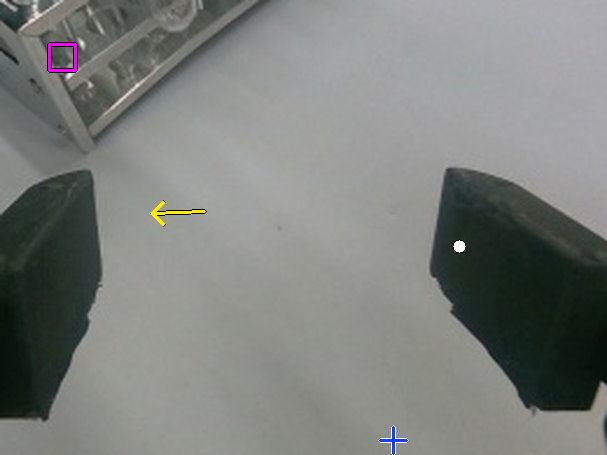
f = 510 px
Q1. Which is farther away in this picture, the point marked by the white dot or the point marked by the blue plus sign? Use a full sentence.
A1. Of the pair the point marked by the white dot and the point marked by the blue plus sign, the one farther out is the point marked by the blue plus sign.

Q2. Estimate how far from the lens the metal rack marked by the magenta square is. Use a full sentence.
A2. The metal rack marked by the magenta square sits 7.4 inches from the camera.

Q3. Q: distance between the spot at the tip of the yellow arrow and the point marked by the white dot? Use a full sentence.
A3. The segment joining the spot at the tip of the yellow arrow and the point marked by the white dot has a length of 5.7 inches.

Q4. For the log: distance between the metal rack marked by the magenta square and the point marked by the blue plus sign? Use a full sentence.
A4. The estimated distance from the point marked by the blue plus sign to the metal rack marked by the magenta square is 7.3 inches.

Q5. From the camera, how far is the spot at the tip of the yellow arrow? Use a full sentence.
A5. The depth of the spot at the tip of the yellow arrow is 8.3 inches.

